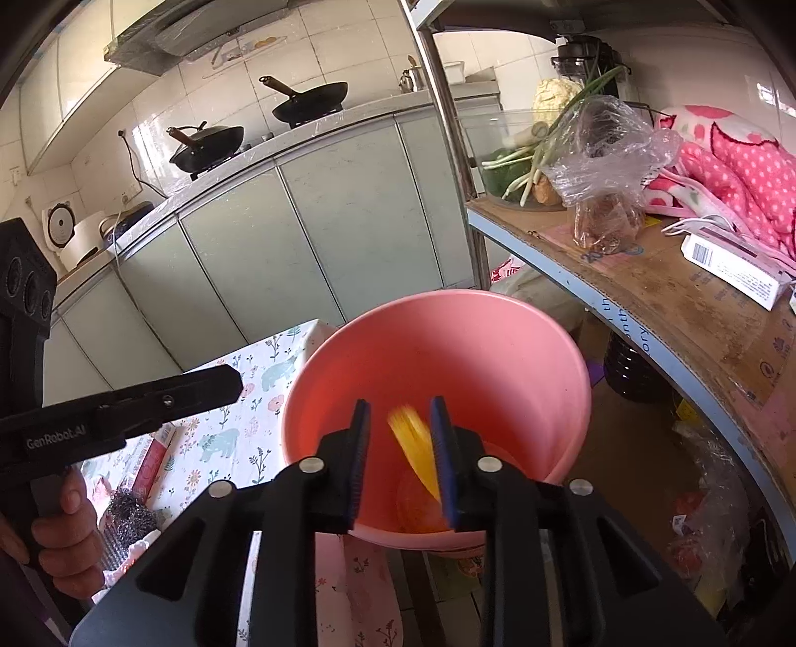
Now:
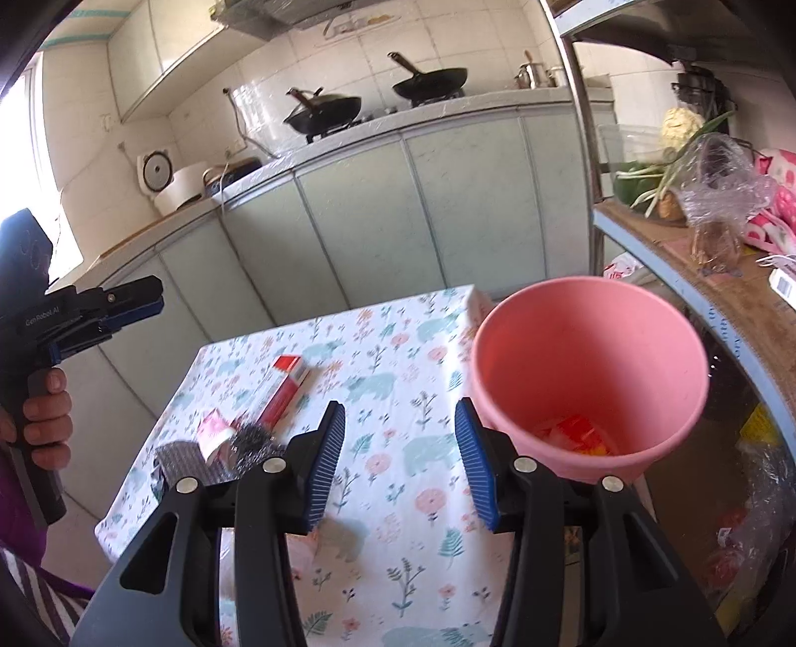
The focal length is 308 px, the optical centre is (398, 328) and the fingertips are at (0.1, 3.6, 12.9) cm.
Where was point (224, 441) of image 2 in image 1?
[105, 509]
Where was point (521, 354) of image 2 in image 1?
[367, 390]
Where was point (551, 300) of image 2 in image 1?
[394, 325]
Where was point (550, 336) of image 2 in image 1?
[402, 365]
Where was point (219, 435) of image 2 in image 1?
[102, 503]
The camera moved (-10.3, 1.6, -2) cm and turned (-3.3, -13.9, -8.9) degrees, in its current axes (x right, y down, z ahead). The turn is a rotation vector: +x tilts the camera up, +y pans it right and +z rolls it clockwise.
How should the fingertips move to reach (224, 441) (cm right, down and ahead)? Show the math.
Match in image 1: (105, 509)
Lens distortion: too large to triangulate
Estimated depth ≈ 25.6 cm
Right of the camera ≈ -17.5 cm
Down from the camera ≈ 11.2 cm
Offset = (right, down, depth) - fingertips = (-17.5, 11.2, 25.6) - (0.1, 3.6, 12.9) = (-17.6, 7.6, 12.7) cm
Between the fingers? no
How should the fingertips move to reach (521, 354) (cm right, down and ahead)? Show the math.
Match in image 1: (367, 390)
Lens distortion: too large to triangulate
Estimated depth ≈ 32.3 cm
Right of the camera ≈ 13.6 cm
Down from the camera ≈ 2.8 cm
Offset = (right, down, depth) - fingertips = (13.6, 2.8, 32.3) - (0.1, 3.6, 12.9) = (13.5, -0.8, 19.4) cm
Between the fingers? no
